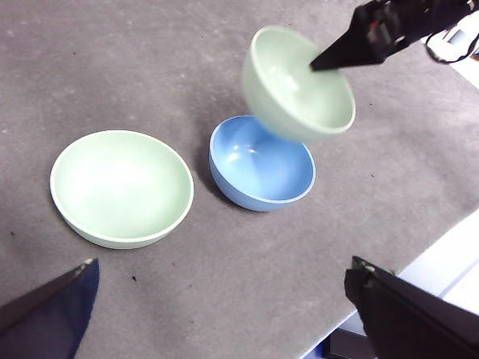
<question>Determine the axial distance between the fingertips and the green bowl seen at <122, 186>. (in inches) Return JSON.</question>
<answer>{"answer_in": 11.0}</answer>
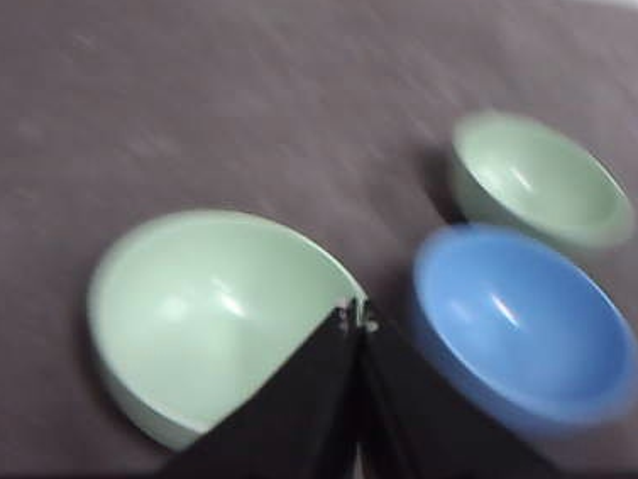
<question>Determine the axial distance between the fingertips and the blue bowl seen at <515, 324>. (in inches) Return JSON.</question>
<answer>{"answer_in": 12.6}</answer>
